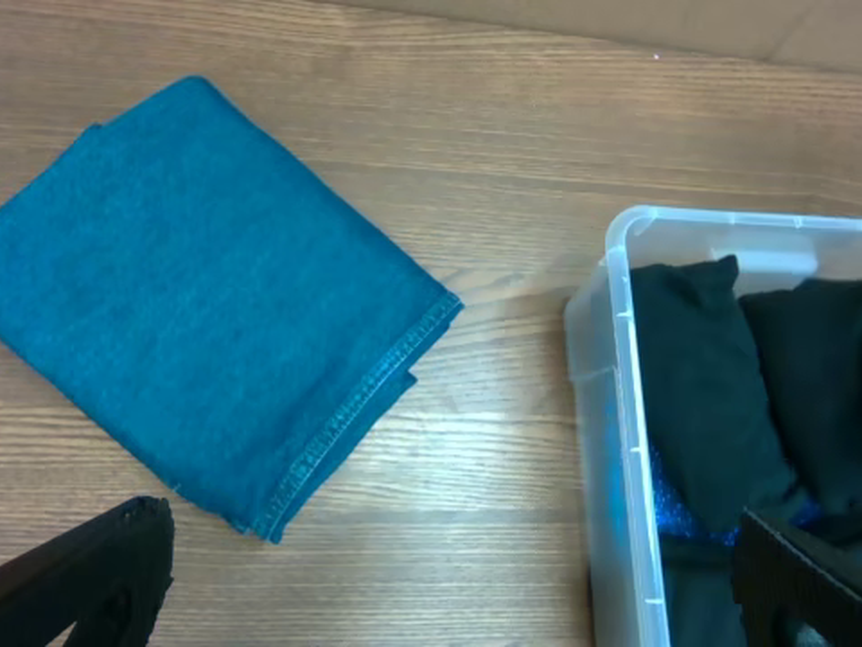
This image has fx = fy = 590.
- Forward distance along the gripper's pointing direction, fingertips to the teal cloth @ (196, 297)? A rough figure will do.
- 290mm or so.
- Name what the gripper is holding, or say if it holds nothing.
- nothing
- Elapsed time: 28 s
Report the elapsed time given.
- 28 s
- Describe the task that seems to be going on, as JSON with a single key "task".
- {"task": "sorting or packing folded cloth items with a plastic container"}
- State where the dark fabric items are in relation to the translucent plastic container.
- inside the container
